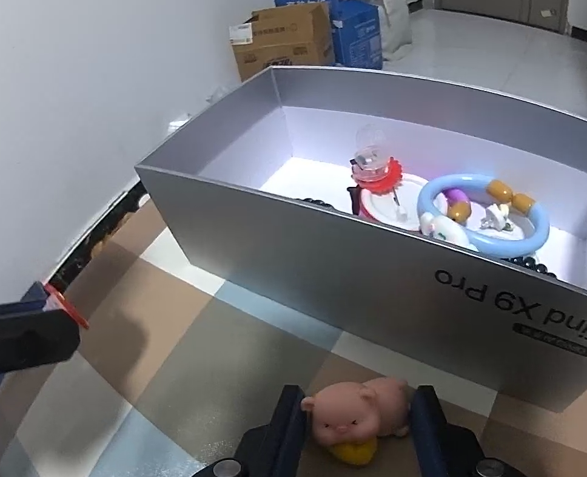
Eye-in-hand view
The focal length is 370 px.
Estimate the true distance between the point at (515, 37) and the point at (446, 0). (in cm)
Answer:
65.2 cm
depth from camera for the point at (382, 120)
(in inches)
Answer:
6.9 in
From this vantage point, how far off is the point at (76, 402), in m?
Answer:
0.144 m
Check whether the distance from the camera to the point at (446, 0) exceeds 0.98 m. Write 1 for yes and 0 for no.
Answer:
1
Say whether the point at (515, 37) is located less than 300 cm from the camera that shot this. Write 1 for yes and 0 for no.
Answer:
1
